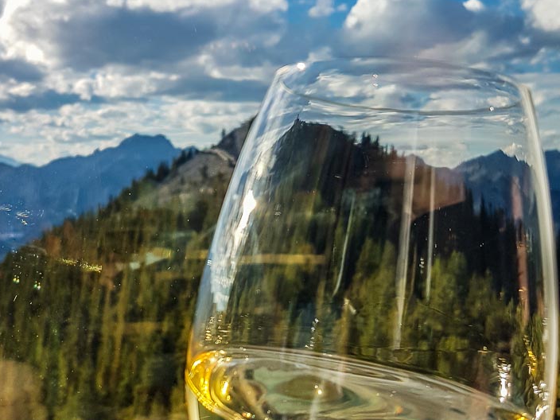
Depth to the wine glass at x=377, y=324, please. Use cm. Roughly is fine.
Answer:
29
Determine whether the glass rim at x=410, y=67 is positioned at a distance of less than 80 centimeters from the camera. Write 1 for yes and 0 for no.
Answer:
1
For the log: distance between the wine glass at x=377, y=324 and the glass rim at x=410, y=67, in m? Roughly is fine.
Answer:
0.07
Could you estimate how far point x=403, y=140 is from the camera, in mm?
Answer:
280
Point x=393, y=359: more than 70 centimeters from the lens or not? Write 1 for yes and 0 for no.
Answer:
0
